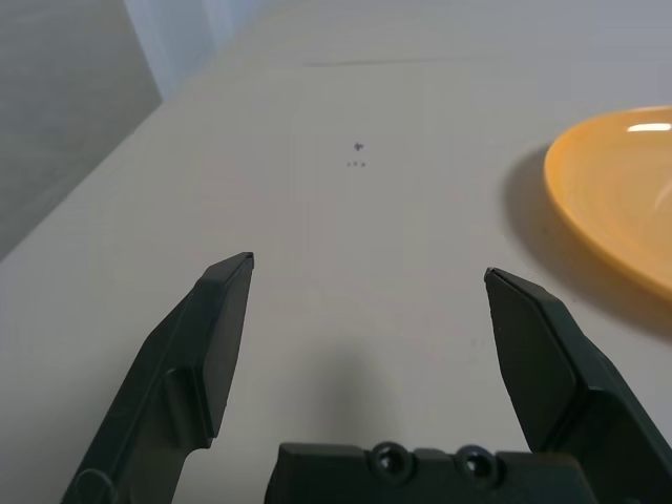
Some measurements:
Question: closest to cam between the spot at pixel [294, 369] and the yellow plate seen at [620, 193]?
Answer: the spot at pixel [294, 369]

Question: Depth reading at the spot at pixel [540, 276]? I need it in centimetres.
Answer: approximately 21.7 cm

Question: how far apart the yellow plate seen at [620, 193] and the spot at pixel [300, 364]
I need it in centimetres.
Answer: approximately 22.0 cm

